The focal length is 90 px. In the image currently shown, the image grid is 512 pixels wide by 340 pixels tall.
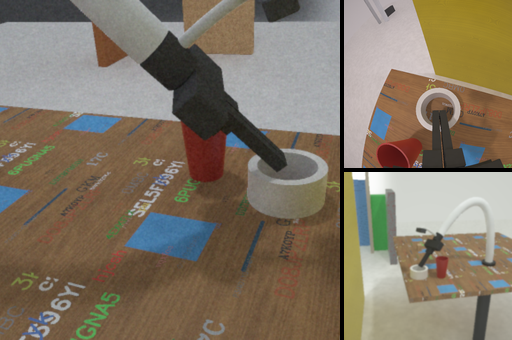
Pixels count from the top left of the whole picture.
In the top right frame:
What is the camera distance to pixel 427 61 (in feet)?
3.53

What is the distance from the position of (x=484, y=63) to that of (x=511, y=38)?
27.5cm

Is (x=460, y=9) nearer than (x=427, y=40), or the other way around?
(x=460, y=9)

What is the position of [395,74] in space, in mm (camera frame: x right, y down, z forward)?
(-118, -35, 309)

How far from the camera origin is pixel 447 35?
0.43 meters

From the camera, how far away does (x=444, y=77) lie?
37.41 inches

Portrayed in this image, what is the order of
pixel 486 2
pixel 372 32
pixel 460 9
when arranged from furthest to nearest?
pixel 372 32 > pixel 460 9 > pixel 486 2

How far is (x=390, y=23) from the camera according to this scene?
5.958 feet

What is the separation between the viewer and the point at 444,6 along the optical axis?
277mm

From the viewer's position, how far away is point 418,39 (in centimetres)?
128.3

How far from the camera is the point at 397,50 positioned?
128.6 cm

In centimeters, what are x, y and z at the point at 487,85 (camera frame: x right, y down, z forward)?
(58.4, 1.1, 74.2)

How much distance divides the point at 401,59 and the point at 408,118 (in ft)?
3.60

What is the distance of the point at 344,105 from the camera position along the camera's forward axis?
3.837 feet

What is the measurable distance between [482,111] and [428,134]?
0.16m

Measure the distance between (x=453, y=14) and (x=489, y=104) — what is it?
382 millimetres

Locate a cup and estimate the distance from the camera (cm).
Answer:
[395,156], 15.1 cm

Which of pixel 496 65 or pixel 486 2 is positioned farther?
pixel 496 65
